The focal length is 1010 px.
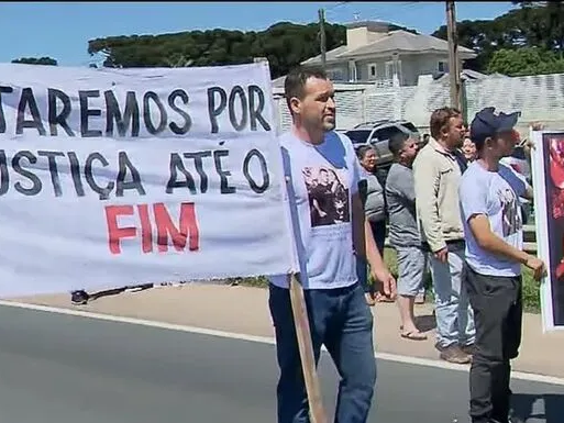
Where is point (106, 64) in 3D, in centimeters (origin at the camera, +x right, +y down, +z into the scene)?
(-80, -67, 468)

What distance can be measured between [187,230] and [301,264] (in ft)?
1.66

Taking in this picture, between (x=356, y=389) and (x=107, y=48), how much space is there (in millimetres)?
1802

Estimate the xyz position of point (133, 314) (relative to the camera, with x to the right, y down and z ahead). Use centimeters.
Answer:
(-154, 108, 1069)

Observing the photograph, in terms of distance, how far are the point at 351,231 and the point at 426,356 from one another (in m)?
3.38

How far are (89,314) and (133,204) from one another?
6908 millimetres

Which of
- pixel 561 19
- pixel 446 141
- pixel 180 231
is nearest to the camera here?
pixel 561 19

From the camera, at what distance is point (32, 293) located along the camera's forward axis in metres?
4.07

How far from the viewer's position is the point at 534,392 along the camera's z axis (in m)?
6.26

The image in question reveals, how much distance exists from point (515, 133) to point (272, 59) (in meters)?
1.50

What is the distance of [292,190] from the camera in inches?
172

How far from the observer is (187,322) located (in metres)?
9.98

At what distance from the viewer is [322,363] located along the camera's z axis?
746 cm

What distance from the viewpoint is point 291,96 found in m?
4.34

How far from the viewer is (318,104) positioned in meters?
4.28

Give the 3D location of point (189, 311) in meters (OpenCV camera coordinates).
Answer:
(-0.96, 1.04, 10.67)

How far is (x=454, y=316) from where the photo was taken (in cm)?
726

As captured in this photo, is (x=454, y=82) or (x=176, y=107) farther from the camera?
(x=454, y=82)

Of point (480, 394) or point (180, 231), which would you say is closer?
point (180, 231)

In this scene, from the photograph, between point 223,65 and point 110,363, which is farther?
point 110,363

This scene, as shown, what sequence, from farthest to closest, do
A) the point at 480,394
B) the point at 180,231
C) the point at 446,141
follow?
the point at 446,141 > the point at 480,394 > the point at 180,231

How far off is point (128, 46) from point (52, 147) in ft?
1.82

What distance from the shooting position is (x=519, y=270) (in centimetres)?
511
